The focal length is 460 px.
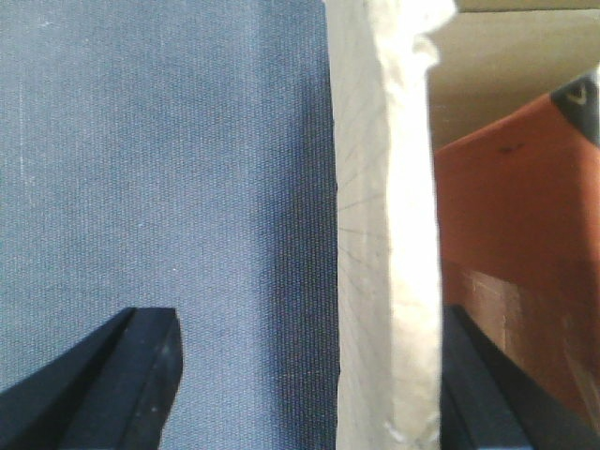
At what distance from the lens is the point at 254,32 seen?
26.8 centimetres

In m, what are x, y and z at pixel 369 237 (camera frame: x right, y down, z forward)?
(0.016, 0.007, 0.090)

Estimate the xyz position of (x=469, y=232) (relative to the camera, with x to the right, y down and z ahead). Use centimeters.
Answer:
(6.9, 1.1, 17.7)

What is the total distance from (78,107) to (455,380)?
0.253 m

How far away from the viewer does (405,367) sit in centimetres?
7.3

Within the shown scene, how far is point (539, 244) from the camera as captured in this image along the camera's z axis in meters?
0.127

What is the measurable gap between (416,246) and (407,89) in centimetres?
2.6

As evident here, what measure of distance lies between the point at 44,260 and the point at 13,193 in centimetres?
4.2

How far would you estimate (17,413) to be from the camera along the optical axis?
72mm

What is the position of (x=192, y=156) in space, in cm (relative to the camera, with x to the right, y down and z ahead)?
(-5.5, -2.8, 26.5)

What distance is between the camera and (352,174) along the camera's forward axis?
0.391ft

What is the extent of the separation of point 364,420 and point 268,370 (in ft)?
0.518

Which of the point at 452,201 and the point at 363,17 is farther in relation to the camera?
the point at 452,201

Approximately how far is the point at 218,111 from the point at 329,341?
0.474 ft

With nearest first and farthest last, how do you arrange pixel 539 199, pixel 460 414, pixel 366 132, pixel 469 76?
pixel 460 414 → pixel 366 132 → pixel 539 199 → pixel 469 76

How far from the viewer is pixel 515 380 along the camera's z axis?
0.083 m

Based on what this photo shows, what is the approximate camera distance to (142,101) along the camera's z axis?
0.267m

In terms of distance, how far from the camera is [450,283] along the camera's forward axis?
0.787 feet

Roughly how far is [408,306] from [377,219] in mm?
16

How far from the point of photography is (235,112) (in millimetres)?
266

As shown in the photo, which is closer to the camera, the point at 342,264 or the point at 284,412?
the point at 342,264

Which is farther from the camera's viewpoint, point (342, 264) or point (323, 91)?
point (323, 91)

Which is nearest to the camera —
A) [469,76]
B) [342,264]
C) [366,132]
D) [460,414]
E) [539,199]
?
[460,414]
